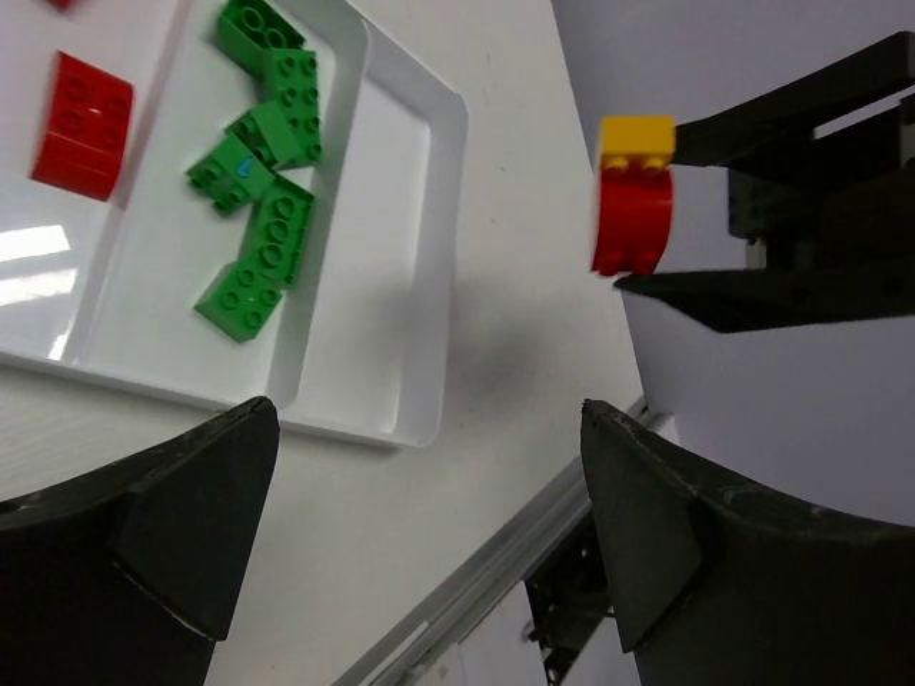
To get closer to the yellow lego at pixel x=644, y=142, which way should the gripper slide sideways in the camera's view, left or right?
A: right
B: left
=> A: right
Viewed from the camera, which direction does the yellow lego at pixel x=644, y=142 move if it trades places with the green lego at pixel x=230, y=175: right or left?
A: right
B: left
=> B: left
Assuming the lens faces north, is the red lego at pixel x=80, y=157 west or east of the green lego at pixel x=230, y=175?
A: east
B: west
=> B: west
